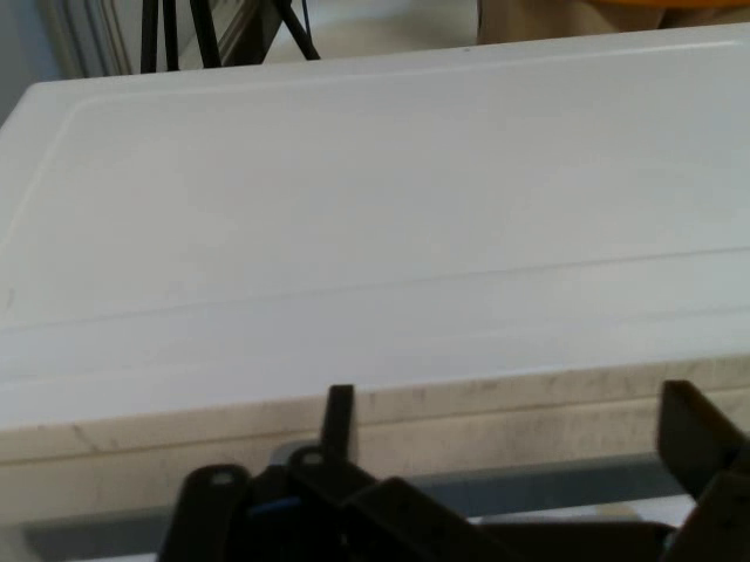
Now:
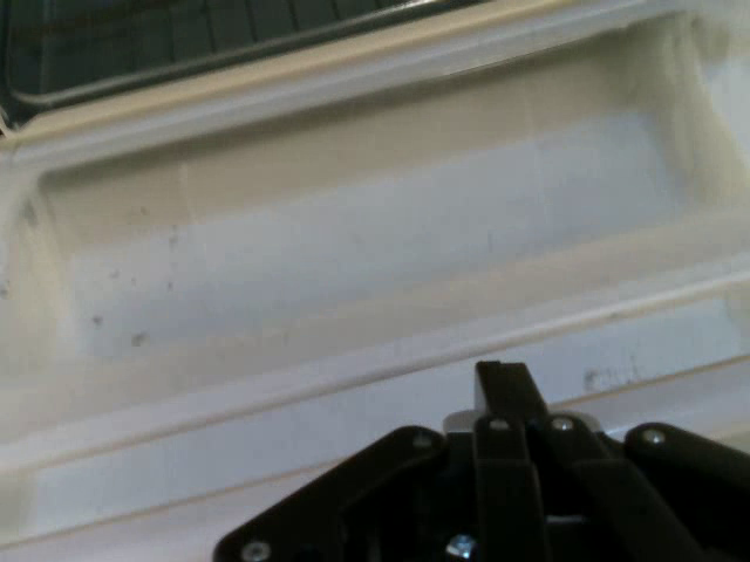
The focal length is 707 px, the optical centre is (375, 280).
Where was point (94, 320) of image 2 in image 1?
out of view
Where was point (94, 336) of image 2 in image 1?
out of view
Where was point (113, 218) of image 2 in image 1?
out of view
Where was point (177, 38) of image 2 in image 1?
out of view
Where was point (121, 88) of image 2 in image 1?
out of view
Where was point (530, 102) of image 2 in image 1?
out of view
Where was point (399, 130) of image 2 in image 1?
out of view
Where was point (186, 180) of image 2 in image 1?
out of view
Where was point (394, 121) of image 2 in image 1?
out of view
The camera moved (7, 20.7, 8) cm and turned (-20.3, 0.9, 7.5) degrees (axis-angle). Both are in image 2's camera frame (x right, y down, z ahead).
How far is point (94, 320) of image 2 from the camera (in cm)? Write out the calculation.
Same point in image 1: out of view, so can't triangulate
Estimated depth ≈ 36.7 cm
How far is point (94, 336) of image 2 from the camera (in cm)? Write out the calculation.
Same point in image 1: out of view, so can't triangulate
Estimated depth ≈ 36.1 cm
